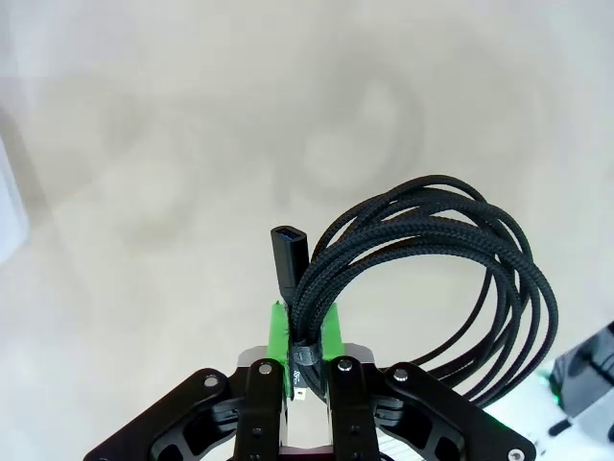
The distance from the camera to the spot at 64,357 is 295 millimeters.
In this image, the depth of the spot at 166,362 is roughly 313 millimeters.
In camera coordinates, the spot at 264,329 has a depth of 316 millimeters.
In this image, the depth of the spot at 99,309 is roughly 284 millimeters.
